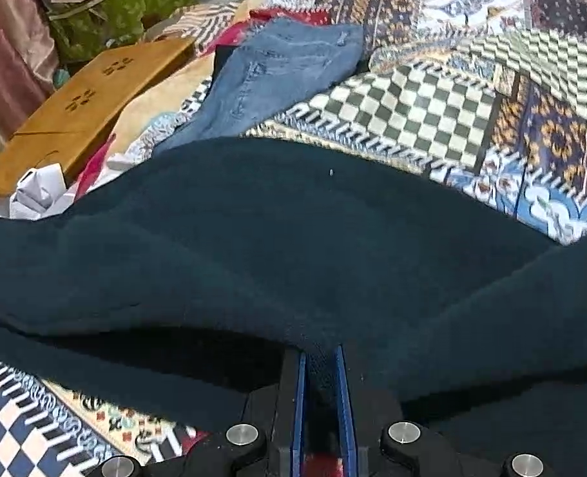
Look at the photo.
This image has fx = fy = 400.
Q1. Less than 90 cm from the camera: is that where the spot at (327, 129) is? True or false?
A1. True.

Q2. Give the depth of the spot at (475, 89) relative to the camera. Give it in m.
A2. About 0.346 m.

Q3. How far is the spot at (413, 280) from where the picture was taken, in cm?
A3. About 20.3 cm.

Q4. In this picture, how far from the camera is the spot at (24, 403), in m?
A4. About 0.157 m.

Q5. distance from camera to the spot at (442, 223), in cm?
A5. About 23.3 cm.

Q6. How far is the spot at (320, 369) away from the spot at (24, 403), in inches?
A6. About 6.2 in.

